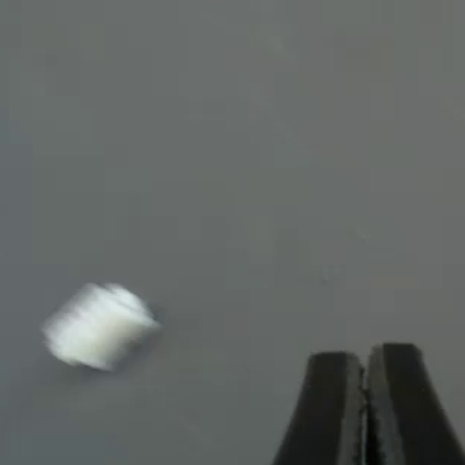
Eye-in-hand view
> How much is the width of the white terminal at pixel <106, 319>? (in mm)
31 mm
